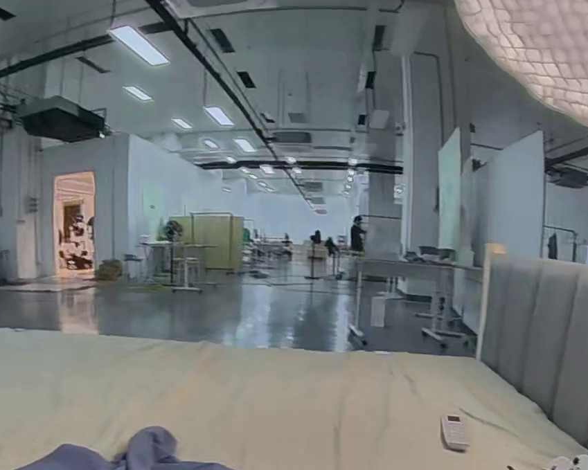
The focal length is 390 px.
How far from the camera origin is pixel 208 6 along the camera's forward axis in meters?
3.689

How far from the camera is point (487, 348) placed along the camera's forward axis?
113.0 centimetres

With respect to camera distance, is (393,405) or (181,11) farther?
(181,11)

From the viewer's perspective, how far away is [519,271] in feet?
3.283

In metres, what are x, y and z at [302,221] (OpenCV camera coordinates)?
(0.171, -0.285, 8.014)

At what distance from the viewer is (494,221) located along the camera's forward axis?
349.0 centimetres

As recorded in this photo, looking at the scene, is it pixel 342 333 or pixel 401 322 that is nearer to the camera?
pixel 342 333

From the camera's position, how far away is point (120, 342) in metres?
1.204

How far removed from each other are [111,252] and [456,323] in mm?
6417

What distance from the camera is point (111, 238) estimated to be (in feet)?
24.331

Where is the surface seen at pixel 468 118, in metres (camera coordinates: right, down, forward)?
(2.925, -2.088, 6.250)

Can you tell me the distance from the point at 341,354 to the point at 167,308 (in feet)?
12.643

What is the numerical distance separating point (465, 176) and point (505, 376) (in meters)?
3.557

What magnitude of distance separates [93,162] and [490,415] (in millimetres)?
8409

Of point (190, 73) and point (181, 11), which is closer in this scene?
point (181, 11)

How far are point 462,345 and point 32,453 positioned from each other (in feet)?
12.064

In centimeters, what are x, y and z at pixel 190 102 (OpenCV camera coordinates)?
(-210.1, -294.5, 816.6)

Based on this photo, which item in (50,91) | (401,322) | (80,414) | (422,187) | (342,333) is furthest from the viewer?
(50,91)

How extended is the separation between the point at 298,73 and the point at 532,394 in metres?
8.752

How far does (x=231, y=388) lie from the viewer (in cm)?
84.6

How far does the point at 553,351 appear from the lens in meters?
0.770

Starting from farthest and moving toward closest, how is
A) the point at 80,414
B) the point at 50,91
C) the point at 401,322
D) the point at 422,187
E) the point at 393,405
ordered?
the point at 50,91 → the point at 422,187 → the point at 401,322 → the point at 393,405 → the point at 80,414

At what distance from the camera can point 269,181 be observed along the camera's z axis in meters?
8.172
